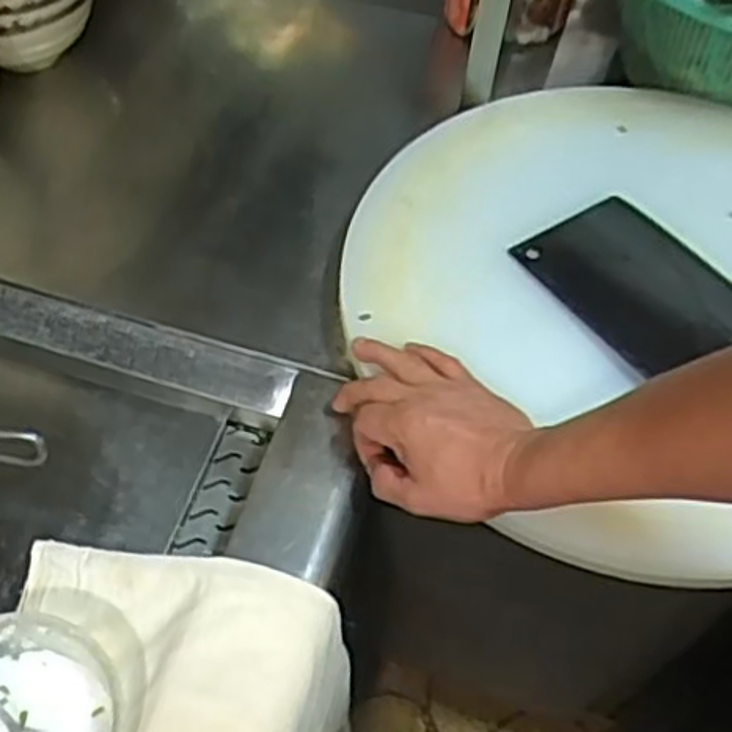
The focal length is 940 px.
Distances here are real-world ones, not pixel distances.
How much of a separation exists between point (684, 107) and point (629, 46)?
10.4cm

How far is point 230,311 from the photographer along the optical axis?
2.530 ft

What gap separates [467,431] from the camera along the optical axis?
0.638 m

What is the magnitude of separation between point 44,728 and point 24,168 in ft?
1.776

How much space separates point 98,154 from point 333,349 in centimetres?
35.0

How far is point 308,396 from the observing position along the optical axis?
742 millimetres

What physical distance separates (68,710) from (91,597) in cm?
8.4

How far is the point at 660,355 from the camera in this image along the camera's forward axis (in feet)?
2.354

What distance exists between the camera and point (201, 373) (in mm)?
754

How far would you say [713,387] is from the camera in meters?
0.501

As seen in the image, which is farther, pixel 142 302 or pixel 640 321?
pixel 142 302

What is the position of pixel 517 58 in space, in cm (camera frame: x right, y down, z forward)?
(14.5, -30.3, 98.2)

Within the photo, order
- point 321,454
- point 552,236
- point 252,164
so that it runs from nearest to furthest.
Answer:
point 321,454 → point 552,236 → point 252,164

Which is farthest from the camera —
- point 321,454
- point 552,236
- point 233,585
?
point 552,236

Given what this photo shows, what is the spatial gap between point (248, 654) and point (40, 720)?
0.490 feet

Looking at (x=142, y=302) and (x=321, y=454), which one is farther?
(x=142, y=302)

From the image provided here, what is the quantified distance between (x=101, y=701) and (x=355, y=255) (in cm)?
39.1

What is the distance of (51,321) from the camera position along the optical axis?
764mm

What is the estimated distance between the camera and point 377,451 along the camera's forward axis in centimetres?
67.9

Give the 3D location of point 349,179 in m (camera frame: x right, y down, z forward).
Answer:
(-0.018, -0.166, 0.860)

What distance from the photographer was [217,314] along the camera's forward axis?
771 mm

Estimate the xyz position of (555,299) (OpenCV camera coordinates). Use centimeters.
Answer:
(14.0, -5.0, 75.0)

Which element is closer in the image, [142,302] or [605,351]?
[605,351]
